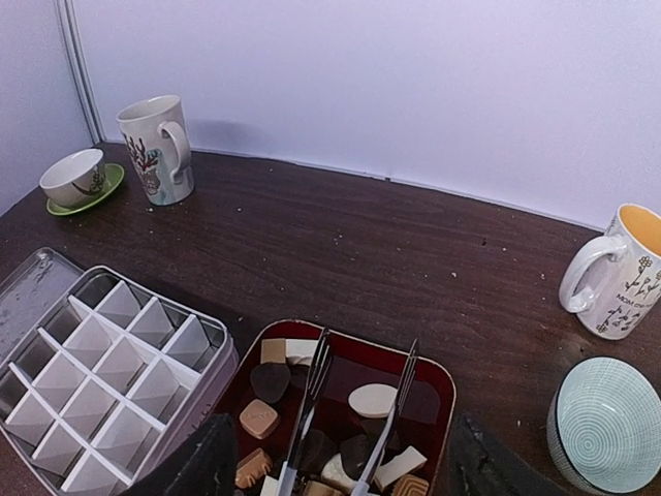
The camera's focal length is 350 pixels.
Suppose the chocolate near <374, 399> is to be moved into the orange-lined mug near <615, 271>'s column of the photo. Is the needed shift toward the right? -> yes
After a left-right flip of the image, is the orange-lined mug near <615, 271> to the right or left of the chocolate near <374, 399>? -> left
